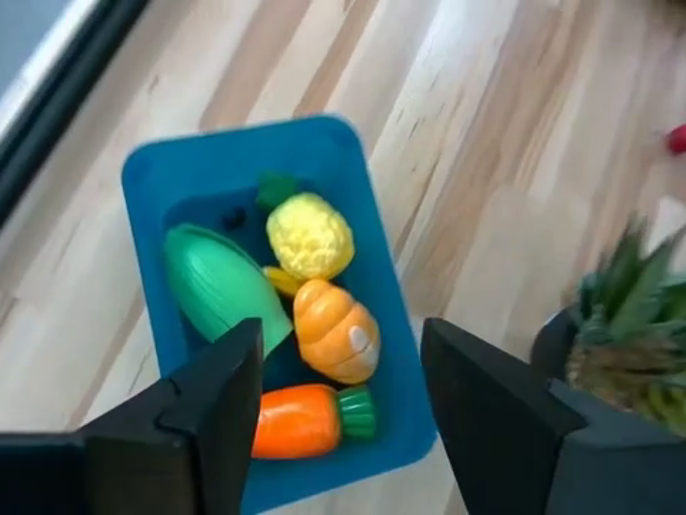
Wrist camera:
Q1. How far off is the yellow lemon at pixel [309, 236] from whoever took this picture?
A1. Roughly 26 cm.

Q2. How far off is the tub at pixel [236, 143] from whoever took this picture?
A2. Roughly 25 cm.

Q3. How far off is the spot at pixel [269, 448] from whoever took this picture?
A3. Roughly 24 cm.

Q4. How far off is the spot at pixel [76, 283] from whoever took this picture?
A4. Roughly 26 cm.

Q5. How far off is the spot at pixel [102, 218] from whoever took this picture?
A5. Roughly 28 cm.

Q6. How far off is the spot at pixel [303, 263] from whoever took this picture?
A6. Roughly 26 cm.

